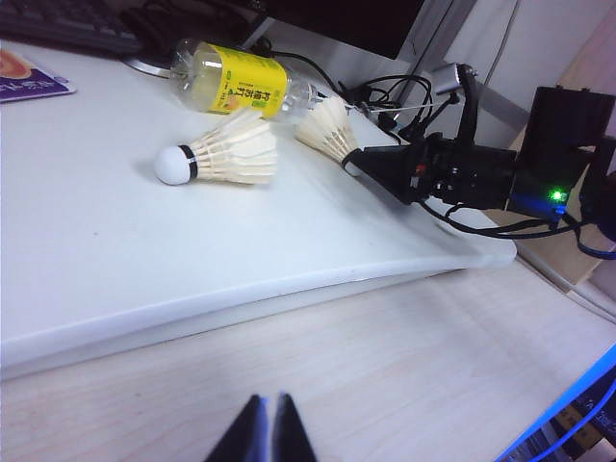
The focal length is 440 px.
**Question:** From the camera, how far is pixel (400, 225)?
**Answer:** 0.44 m.

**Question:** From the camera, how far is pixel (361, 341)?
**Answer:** 0.37 m.

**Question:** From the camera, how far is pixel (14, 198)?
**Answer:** 0.24 m.

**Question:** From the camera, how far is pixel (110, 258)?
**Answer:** 0.24 m.

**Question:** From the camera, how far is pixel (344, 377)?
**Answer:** 0.33 m.

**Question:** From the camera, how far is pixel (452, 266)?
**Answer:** 0.44 m.

